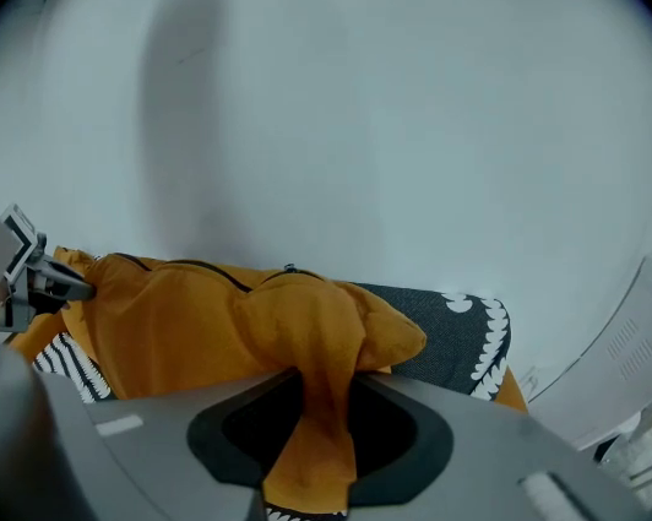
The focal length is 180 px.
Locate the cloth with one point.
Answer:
(321, 397)

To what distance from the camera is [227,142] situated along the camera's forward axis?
0.22 meters

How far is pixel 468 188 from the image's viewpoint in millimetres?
187

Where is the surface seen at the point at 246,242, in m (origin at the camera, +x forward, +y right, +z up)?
(0.287, -0.127, 0.031)

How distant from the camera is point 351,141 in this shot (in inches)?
7.76

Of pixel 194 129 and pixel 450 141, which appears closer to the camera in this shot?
pixel 450 141

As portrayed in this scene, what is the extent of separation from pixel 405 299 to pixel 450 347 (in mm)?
99

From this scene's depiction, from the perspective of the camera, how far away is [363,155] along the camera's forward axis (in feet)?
0.66

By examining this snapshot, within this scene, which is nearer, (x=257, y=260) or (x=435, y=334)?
(x=435, y=334)

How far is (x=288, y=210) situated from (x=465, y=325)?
0.30m

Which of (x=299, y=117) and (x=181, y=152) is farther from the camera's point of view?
(x=181, y=152)

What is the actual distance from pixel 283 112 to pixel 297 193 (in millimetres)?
102

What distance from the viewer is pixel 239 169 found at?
236mm

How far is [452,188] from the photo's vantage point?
193mm

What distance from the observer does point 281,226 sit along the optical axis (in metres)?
0.26

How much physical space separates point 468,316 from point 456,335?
32 mm

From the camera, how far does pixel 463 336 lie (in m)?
0.22

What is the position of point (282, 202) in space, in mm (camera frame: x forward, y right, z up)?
(247, -59, 79)
